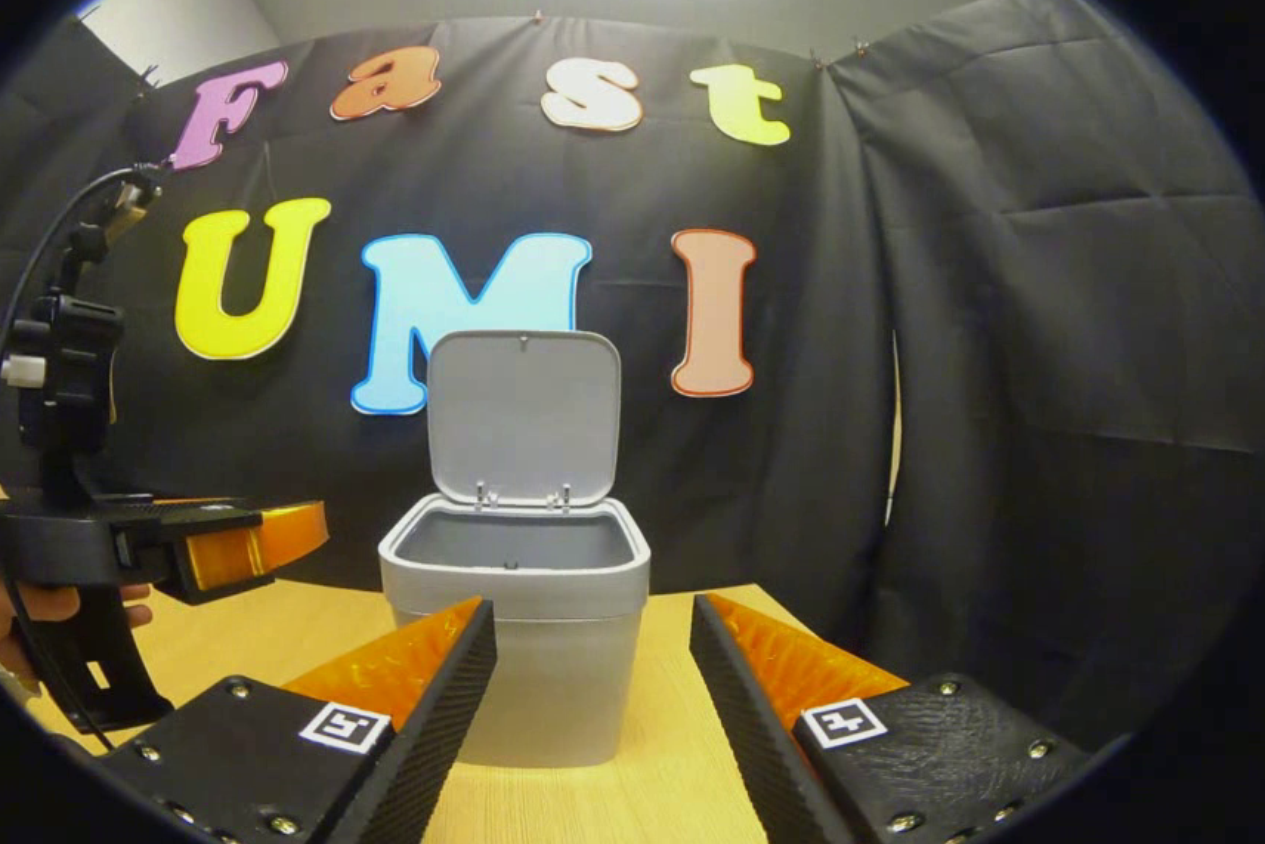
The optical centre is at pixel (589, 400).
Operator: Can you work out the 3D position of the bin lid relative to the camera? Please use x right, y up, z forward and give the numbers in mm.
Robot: (-64, 22, 444)
